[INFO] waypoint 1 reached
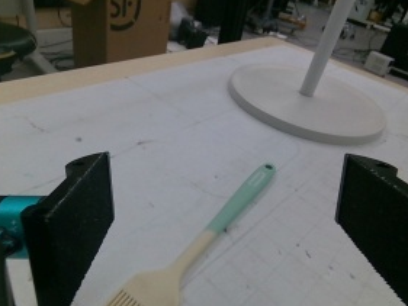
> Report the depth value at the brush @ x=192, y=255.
202 mm
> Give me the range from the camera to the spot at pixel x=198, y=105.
376 mm
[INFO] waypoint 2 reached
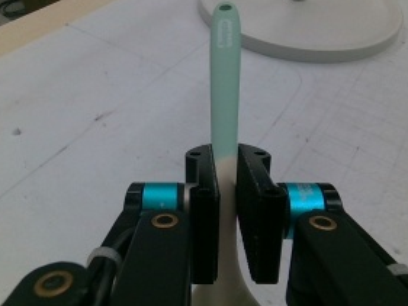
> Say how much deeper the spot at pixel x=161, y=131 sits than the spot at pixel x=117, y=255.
152 mm
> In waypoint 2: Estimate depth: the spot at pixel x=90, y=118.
223 mm
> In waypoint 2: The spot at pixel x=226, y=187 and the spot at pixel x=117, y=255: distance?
47 mm
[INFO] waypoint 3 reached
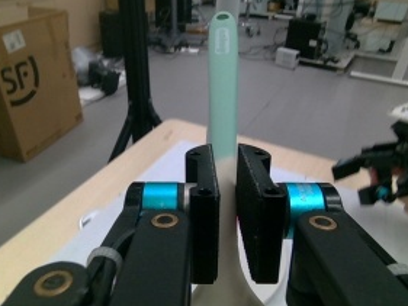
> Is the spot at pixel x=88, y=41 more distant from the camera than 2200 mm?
yes
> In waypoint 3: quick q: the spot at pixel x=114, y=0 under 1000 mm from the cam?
no
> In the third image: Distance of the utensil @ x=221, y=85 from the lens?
112 mm
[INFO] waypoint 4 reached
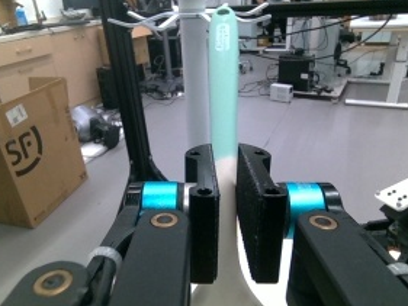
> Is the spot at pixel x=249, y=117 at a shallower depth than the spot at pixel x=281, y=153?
no
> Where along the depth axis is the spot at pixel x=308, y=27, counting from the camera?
3323 mm
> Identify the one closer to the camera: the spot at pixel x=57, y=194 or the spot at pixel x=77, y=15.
the spot at pixel x=57, y=194
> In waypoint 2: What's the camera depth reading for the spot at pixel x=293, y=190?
83 mm
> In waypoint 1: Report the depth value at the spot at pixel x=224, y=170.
281 mm
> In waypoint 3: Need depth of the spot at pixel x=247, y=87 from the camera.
2711 mm
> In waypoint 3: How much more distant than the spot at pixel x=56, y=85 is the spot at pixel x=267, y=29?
2916 mm
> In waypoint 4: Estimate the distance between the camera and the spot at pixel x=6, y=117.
1447 mm
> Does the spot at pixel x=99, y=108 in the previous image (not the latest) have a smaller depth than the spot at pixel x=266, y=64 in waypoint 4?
yes
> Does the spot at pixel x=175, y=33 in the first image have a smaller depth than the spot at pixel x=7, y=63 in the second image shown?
no
